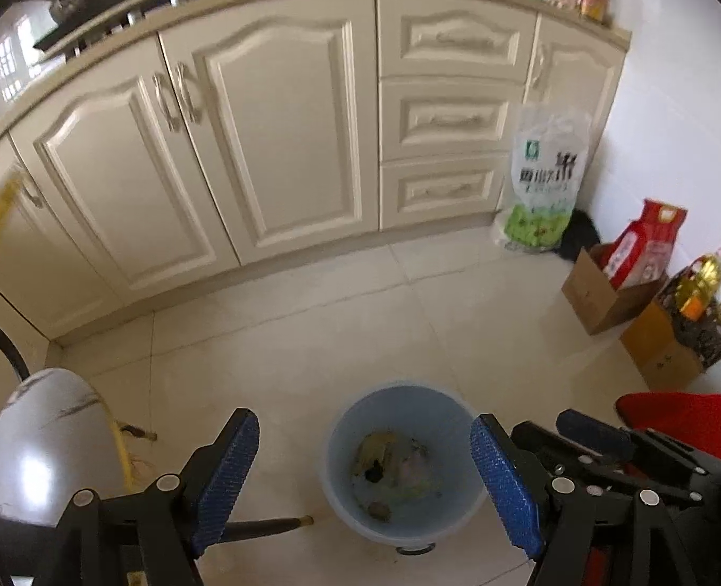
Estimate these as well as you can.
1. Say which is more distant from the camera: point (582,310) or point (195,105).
point (582,310)
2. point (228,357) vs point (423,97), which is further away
point (228,357)
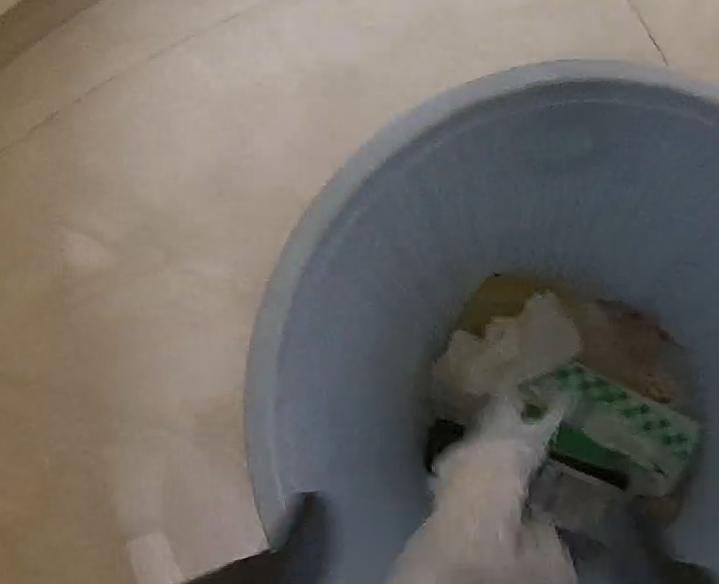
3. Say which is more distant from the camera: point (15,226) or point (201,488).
point (15,226)
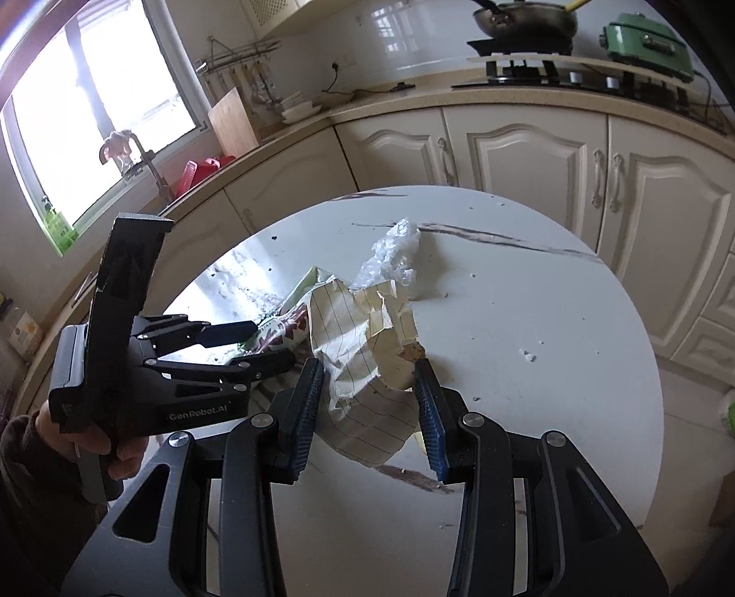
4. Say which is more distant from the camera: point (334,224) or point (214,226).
point (214,226)
